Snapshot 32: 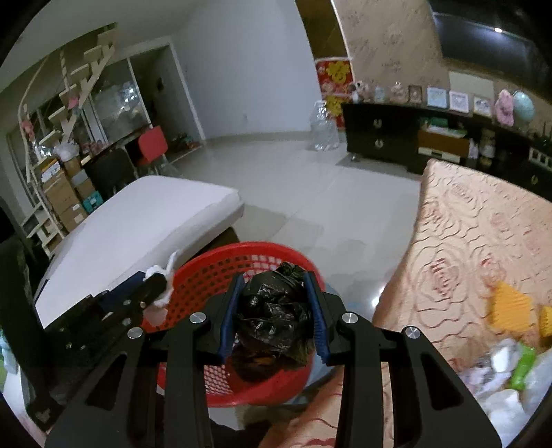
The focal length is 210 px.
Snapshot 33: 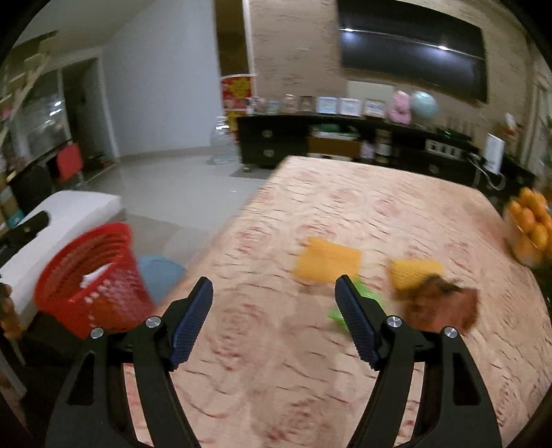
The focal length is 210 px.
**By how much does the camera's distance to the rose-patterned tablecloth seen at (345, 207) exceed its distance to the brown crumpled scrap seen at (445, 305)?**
The gap is 245 millimetres.

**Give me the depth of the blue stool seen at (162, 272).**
The camera is 436 millimetres from the blue stool seen at (162, 272).

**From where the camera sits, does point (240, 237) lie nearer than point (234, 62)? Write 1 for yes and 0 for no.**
1

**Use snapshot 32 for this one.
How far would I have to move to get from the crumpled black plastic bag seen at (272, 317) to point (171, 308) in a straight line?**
It comes to 207 millimetres.

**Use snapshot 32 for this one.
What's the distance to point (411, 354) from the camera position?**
It's roughly 52 millimetres from the lens.

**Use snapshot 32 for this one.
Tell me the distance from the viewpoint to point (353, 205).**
Somewhere near 1051 millimetres.

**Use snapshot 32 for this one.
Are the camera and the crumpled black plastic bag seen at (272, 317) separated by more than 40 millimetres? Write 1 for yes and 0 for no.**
1

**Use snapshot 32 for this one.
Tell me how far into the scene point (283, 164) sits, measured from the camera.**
Looks like 1701 millimetres.

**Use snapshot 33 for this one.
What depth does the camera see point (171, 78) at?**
I'd estimate 1731 millimetres.

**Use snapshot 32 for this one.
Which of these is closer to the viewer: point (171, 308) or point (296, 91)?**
Point (171, 308) is nearer.

